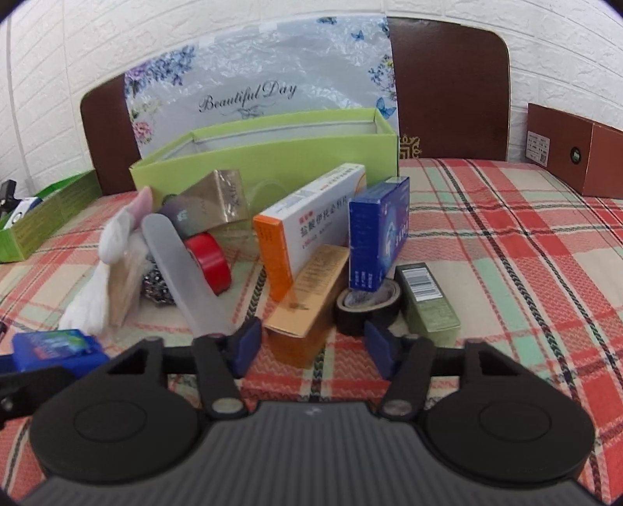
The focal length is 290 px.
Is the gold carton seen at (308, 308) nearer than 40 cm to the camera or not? yes
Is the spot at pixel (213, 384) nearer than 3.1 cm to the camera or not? no
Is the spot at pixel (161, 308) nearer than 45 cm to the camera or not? yes
